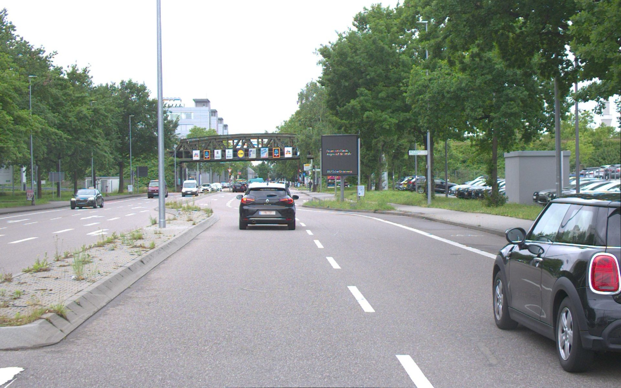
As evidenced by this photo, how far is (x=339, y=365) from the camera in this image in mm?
9094

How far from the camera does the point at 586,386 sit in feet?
27.7

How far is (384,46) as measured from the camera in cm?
6612

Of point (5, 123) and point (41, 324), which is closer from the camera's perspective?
point (41, 324)

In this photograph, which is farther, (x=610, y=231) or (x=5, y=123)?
(x=5, y=123)

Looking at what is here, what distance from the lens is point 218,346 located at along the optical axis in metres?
10.1

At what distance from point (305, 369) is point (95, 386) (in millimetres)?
1754

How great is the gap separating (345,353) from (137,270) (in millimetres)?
7125

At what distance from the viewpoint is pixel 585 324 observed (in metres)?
8.49

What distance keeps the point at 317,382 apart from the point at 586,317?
6.93ft

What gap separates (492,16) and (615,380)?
20.8 metres

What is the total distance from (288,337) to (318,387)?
2540mm

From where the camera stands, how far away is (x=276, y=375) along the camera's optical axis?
8683 millimetres

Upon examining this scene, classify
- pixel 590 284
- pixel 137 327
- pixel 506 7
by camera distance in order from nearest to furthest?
pixel 590 284, pixel 137 327, pixel 506 7

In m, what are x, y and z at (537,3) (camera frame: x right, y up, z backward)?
(5.69, 4.60, -27.54)

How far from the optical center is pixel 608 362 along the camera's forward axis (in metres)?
7.90

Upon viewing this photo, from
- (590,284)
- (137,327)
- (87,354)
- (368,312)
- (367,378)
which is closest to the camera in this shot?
(590,284)

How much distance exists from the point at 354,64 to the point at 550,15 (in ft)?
128

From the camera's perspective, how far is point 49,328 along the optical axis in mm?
10138

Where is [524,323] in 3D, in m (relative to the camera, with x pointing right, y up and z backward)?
(2.05, -1.26, -10.55)

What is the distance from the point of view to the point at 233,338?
34.9ft

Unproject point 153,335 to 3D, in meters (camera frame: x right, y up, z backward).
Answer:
(-1.51, -1.41, -10.77)

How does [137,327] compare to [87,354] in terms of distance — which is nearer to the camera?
[87,354]
